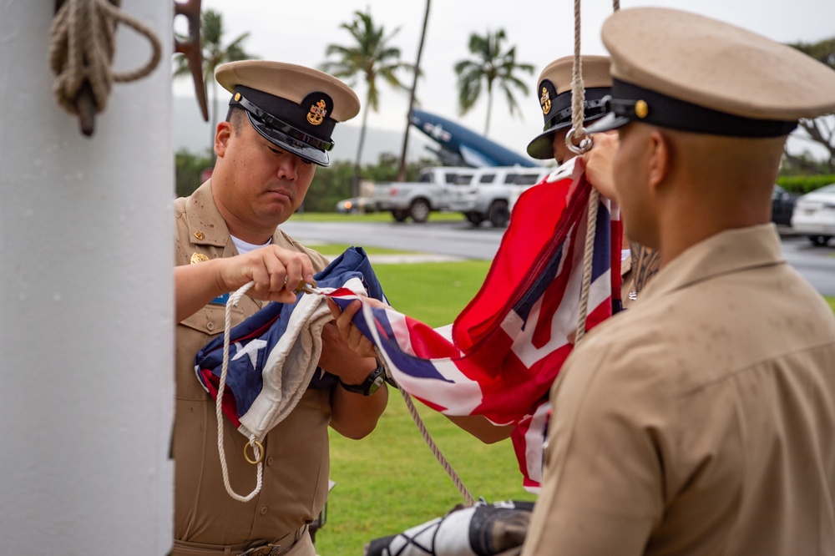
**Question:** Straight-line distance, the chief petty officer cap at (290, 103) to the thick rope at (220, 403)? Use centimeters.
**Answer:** 64 cm

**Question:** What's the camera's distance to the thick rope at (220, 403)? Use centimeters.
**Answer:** 210 cm

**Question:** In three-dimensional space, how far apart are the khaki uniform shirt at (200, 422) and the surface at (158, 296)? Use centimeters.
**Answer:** 70 cm

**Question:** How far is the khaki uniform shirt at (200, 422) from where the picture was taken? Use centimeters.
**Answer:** 221 cm

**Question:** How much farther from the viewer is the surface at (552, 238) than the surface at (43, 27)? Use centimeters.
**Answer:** 57 cm

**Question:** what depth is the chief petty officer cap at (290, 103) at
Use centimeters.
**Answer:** 243 cm

